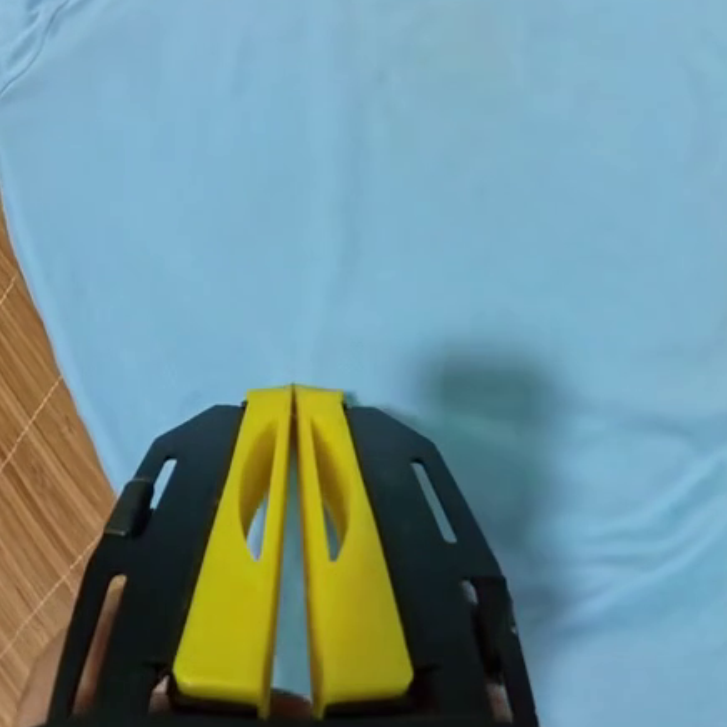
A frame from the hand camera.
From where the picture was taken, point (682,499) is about 15 cm away.
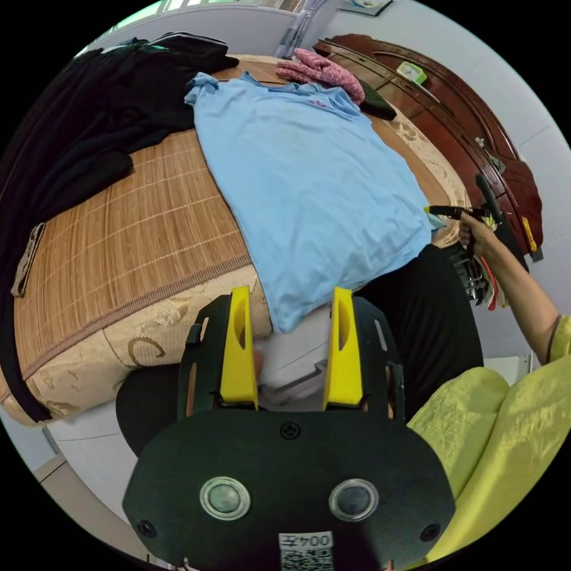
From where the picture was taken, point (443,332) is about 23 cm away.
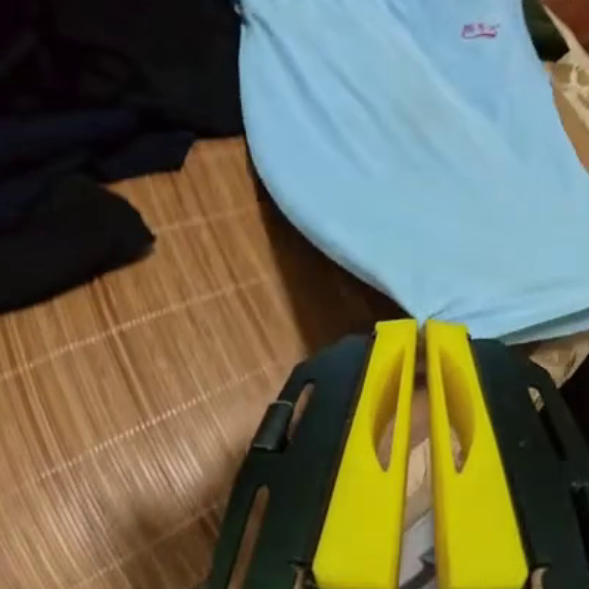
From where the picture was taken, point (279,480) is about 8 cm away.
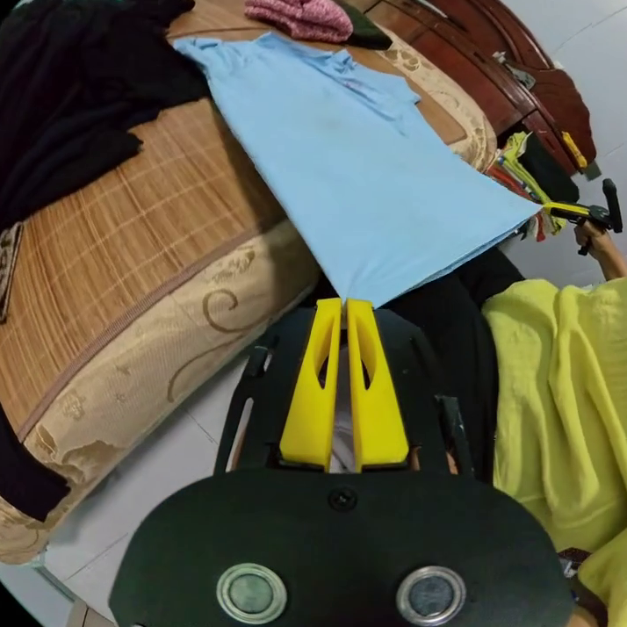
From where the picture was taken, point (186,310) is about 26 cm away.
